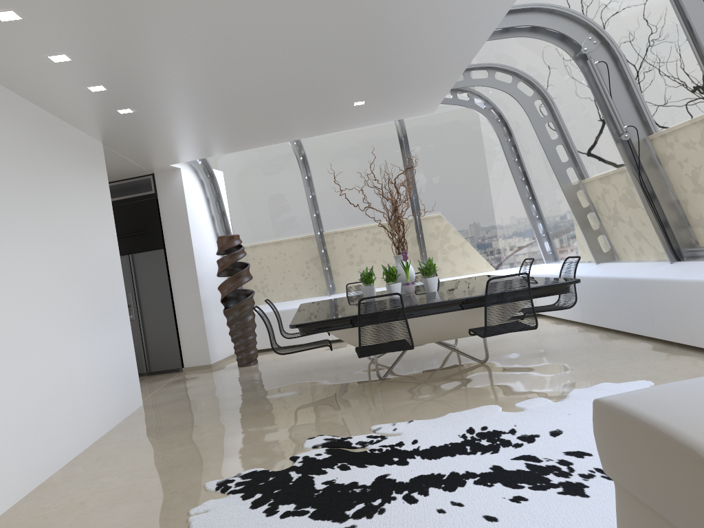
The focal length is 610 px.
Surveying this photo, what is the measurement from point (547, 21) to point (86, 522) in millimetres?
5368

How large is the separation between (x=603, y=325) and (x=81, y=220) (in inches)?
218

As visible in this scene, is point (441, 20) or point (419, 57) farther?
point (419, 57)

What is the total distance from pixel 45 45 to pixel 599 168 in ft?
18.3

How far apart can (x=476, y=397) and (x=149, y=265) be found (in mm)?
5752

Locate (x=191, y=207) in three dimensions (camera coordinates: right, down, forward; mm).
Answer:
(-2338, -816, 8880)

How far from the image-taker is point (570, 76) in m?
6.50

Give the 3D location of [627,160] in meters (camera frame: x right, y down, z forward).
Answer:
(2.58, -0.97, 5.70)

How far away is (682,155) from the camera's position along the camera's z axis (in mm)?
5263

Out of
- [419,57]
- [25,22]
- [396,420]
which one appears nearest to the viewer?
[25,22]

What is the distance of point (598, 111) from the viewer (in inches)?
249

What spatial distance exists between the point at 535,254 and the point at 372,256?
8.14 feet

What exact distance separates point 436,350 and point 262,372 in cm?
219

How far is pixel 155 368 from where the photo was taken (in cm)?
890

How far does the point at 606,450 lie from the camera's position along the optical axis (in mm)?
1201

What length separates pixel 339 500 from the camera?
3.09 metres

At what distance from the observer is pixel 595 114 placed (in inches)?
252

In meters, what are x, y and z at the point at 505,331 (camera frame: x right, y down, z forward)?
(1.21, 0.53, 4.81)

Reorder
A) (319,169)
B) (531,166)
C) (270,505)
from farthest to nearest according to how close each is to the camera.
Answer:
(319,169) → (531,166) → (270,505)

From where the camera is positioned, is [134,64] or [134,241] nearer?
[134,64]

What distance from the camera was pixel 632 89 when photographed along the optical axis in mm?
5585

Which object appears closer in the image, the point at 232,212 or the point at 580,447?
the point at 580,447

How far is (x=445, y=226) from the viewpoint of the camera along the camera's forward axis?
30.4 feet
